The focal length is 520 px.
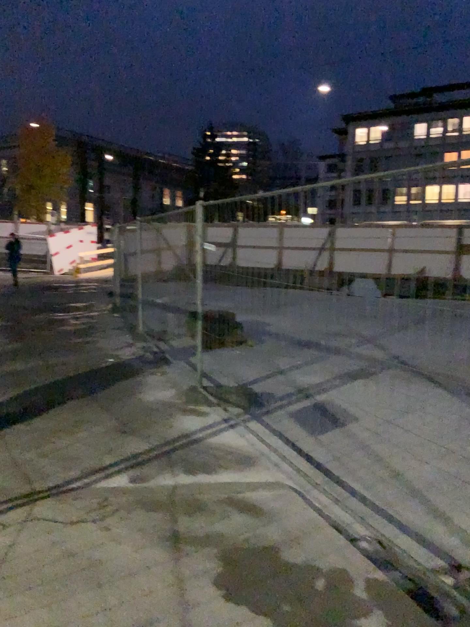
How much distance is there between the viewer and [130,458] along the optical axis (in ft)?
12.5

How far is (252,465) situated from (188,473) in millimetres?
461

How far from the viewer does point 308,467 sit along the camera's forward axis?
367 cm

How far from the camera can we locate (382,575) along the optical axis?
2.45 metres

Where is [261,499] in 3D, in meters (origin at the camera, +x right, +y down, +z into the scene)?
(0.17, 1.18, 3.19)

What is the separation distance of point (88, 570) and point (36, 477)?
1238 millimetres

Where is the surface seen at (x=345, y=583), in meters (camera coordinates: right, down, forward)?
(0.51, 1.26, 2.37)

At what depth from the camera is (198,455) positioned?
388 centimetres

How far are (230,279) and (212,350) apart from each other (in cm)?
73

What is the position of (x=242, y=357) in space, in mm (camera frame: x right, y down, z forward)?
(66, 408, 4164)

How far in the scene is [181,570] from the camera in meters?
2.43

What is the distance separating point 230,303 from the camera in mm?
4379

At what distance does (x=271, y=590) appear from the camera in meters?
2.29

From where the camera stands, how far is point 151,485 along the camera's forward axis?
3.37m

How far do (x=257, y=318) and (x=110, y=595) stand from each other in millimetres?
2155

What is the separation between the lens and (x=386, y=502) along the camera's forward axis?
10.5ft

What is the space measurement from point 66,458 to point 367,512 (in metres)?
2.14
